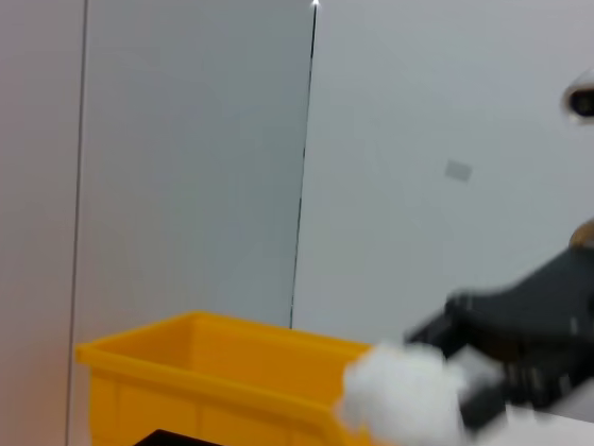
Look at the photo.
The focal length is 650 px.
Question: I'm trying to figure out if the spot at pixel (300, 325) or the spot at pixel (53, 59) is closer to the camera. Which?
Answer: Going with the spot at pixel (53, 59).

Question: Distance, the spot at pixel (215, 353) to the spot at pixel (224, 305)?
Answer: That's roughly 7.6 inches.

Question: Of the spot at pixel (224, 305) and the spot at pixel (215, 353), which has the smaller depth?
Answer: The spot at pixel (215, 353).

Question: Estimate depth: the spot at pixel (78, 383).
Answer: It's roughly 20.5 inches from the lens.

Question: distance from camera to the spot at pixel (85, 76)?
Answer: Estimated at 19.6 inches.

Question: I'd like the distance from the camera to the spot at pixel (55, 213).
Answer: It's roughly 19.0 inches from the lens.

